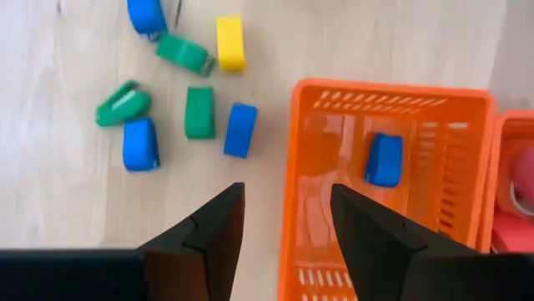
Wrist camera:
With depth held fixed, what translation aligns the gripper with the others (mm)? 57 mm left / 15 mm up
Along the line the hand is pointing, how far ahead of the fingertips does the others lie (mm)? 89 mm
